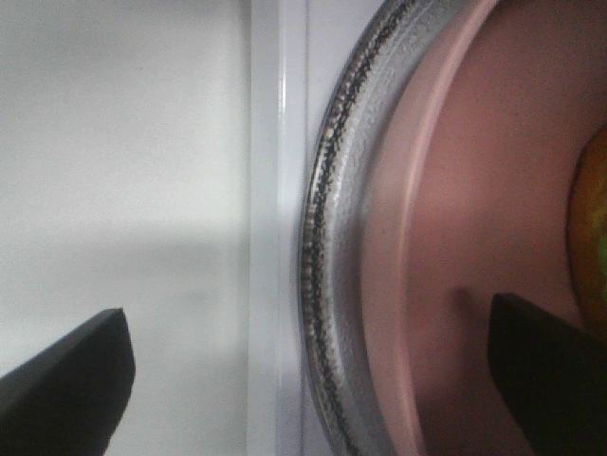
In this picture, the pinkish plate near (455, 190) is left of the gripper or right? right
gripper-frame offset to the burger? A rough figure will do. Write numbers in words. nine centimetres to the right / two centimetres up / three centimetres forward
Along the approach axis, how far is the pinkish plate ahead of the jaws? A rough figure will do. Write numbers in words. three centimetres
